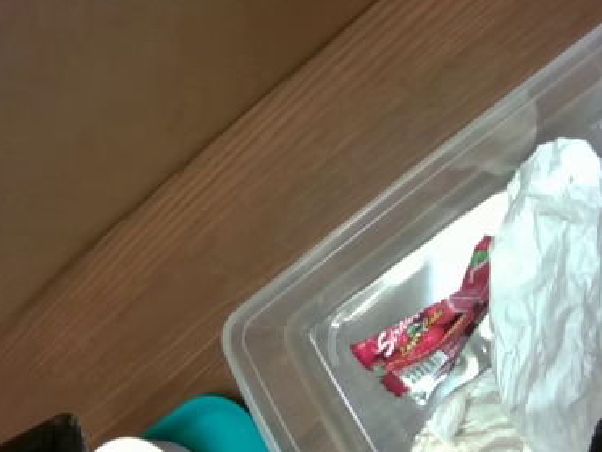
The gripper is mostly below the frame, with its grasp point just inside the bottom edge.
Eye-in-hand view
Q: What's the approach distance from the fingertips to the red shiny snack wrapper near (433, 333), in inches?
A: Approximately 8.2 inches.
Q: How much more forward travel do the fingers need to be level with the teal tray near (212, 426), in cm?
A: Approximately 25.7 centimeters.
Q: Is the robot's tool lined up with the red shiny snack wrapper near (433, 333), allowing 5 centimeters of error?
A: Nope.
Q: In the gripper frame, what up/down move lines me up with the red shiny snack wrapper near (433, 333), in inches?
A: Down: 4.4 inches.
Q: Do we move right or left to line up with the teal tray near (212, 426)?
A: Left.
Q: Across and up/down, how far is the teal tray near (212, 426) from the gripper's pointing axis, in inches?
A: Left: 4.0 inches, then down: 9.3 inches.
